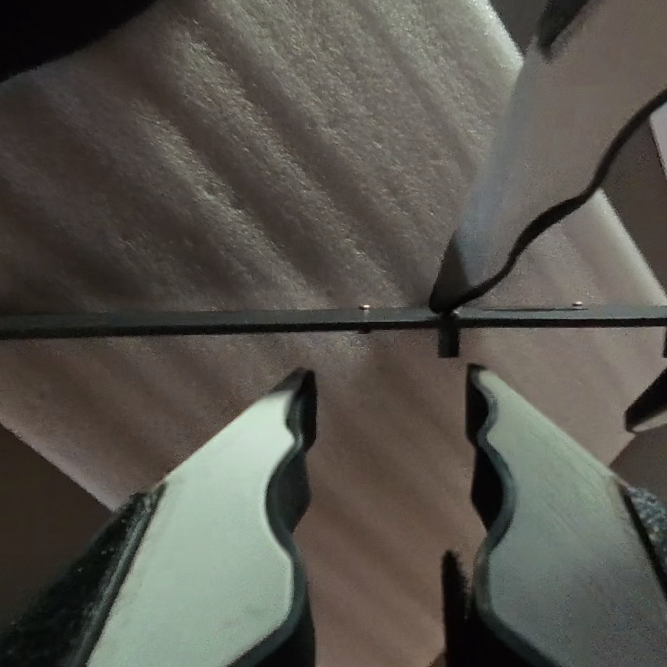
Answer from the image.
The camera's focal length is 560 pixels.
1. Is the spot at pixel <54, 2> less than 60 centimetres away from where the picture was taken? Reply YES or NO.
YES
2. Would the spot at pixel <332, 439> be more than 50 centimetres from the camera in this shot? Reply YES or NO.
NO
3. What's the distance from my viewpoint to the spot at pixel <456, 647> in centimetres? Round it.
~27 centimetres
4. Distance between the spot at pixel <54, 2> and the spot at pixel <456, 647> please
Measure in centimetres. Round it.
~32 centimetres
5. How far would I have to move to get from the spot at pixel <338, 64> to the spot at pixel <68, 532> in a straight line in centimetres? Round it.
~23 centimetres
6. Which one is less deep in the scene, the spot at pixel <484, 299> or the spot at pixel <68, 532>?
The spot at pixel <68, 532>
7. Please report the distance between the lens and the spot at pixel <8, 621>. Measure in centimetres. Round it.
~23 centimetres
